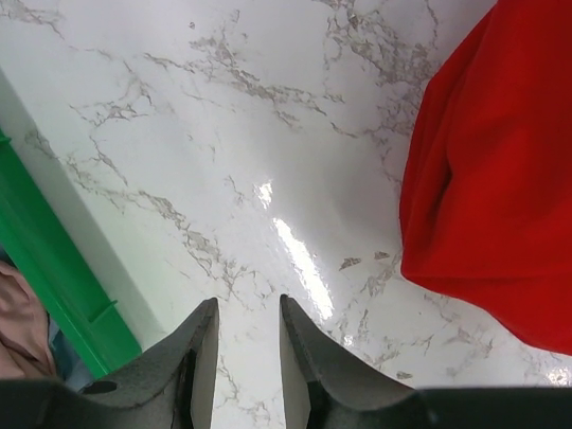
(1) Sharing only one half of the picture, left or right, which half would mostly leave out the red shirt seen at 511,180?
Solution: left
(2) After exchanging the two side halves of this picture, would the left half contain the part of the bin seen at 24,232?
Solution: no
